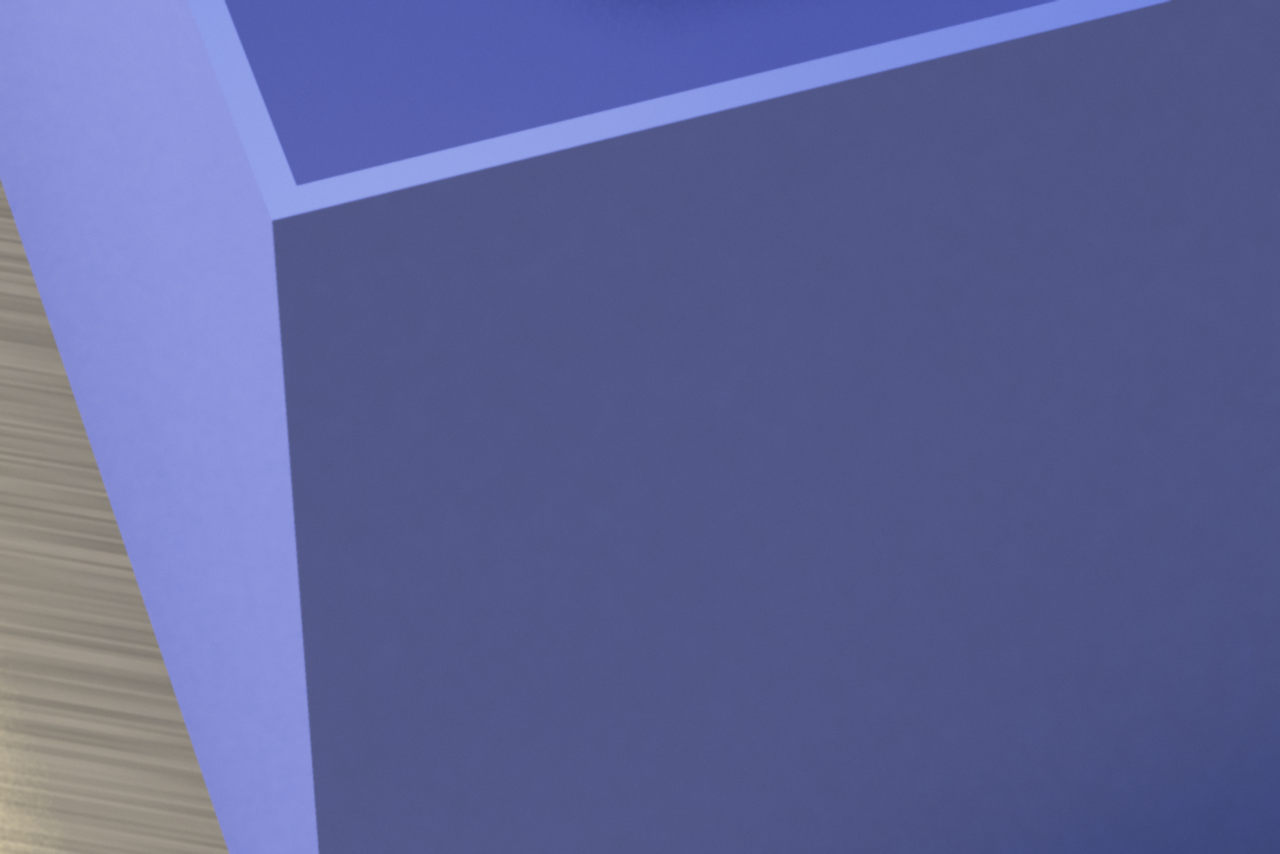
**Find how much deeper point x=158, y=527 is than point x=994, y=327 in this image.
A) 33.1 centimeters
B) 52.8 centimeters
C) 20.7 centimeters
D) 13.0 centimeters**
D) 13.0 centimeters

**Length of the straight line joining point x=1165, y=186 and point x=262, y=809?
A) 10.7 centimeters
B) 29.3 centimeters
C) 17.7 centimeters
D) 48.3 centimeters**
C) 17.7 centimeters

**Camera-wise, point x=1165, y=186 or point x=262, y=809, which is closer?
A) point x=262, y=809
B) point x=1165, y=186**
B) point x=1165, y=186

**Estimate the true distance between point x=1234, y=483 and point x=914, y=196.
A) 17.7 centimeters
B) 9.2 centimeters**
B) 9.2 centimeters

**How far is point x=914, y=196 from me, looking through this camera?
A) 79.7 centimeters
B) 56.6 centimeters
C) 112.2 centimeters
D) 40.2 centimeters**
B) 56.6 centimeters

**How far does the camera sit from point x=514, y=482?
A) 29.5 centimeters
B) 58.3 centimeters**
B) 58.3 centimeters

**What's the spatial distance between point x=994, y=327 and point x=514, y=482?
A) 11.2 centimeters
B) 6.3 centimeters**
B) 6.3 centimeters

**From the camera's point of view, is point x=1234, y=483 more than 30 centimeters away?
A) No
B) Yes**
B) Yes

